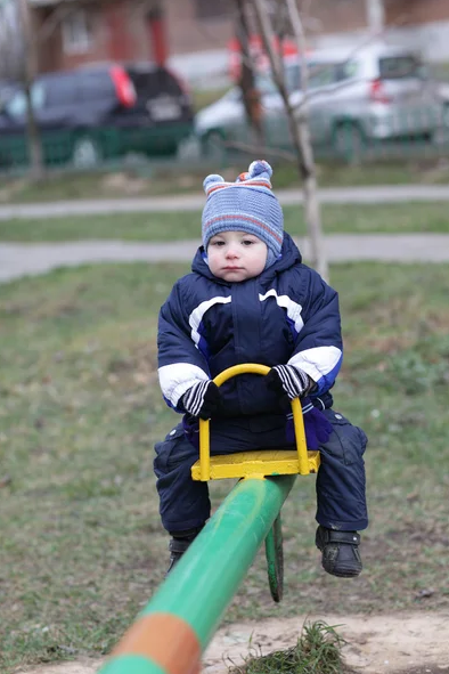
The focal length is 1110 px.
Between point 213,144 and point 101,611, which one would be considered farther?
point 213,144

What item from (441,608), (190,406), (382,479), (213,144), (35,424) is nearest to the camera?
(190,406)

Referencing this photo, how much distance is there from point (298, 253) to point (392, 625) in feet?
4.17

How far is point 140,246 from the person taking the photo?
11531 mm

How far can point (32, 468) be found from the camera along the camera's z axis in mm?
5657

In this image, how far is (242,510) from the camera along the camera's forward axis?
2.63 m

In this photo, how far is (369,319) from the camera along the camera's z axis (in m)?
7.23

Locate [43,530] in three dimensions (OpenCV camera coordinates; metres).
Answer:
(-0.78, 0.83, 4.79)

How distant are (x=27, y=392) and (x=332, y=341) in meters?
4.22

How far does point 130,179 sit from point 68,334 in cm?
959

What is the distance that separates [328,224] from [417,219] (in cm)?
94

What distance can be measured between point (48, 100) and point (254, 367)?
18348mm

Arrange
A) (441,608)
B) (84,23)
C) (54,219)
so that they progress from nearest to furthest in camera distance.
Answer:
(441,608), (54,219), (84,23)

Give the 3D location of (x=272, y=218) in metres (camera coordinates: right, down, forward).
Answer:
(0.13, -0.33, 3.10)

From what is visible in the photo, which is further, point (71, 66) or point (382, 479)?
point (71, 66)

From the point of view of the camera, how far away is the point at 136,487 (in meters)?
5.25

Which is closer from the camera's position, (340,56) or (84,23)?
(340,56)

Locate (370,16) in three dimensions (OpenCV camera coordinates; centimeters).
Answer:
(407, -889, 3092)

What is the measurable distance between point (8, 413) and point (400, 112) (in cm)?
1017

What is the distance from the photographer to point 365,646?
3383 mm

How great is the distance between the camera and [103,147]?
736 inches

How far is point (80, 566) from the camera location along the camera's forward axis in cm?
437

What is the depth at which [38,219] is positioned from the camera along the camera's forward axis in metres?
14.5
